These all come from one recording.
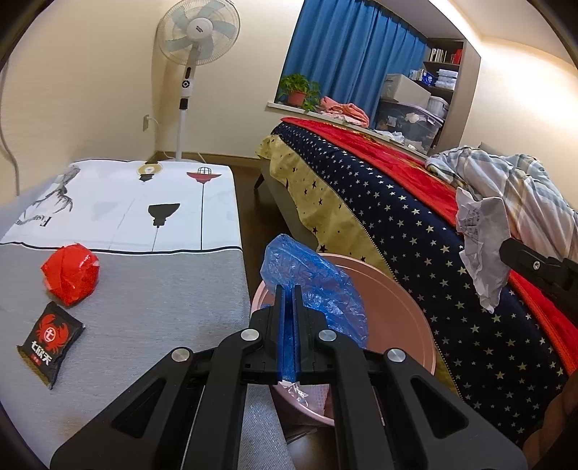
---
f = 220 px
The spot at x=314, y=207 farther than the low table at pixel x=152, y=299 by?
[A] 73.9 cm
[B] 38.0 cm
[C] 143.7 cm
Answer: [B] 38.0 cm
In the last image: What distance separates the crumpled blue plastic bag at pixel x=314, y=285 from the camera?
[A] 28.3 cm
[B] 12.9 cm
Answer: [B] 12.9 cm
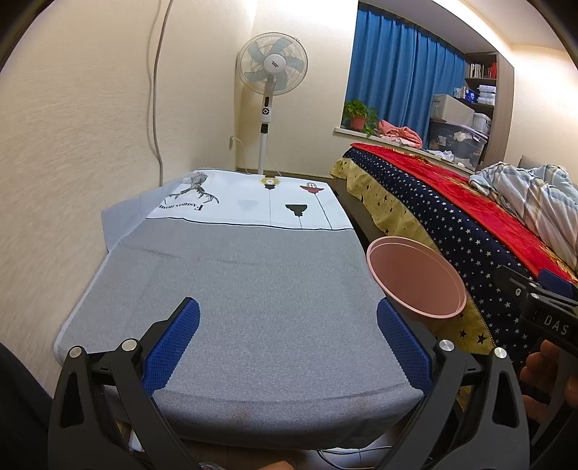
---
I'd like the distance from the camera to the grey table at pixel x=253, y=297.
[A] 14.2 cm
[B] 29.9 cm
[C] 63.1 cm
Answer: [B] 29.9 cm
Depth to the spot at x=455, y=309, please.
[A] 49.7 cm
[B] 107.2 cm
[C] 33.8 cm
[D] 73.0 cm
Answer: [C] 33.8 cm
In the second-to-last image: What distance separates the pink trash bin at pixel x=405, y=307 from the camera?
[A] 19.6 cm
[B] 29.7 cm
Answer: [B] 29.7 cm
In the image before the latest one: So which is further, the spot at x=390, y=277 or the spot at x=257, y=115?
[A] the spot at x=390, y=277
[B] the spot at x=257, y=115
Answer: [B] the spot at x=257, y=115
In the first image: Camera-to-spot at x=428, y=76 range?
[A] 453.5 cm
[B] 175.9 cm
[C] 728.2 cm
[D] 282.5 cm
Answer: [B] 175.9 cm
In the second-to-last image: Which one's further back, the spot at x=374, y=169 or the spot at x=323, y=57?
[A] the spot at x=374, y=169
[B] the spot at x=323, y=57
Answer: [B] the spot at x=323, y=57
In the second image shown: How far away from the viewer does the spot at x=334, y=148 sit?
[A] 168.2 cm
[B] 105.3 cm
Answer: [A] 168.2 cm
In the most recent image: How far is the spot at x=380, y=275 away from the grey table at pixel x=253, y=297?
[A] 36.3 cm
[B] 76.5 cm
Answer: [A] 36.3 cm
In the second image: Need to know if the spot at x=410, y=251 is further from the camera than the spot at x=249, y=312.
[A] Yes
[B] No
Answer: [A] Yes
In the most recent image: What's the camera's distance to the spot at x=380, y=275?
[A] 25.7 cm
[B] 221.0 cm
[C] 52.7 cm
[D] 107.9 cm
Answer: [C] 52.7 cm
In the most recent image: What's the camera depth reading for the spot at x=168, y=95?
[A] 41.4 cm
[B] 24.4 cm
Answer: [A] 41.4 cm
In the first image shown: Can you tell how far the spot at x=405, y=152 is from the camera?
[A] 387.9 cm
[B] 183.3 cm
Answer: [B] 183.3 cm
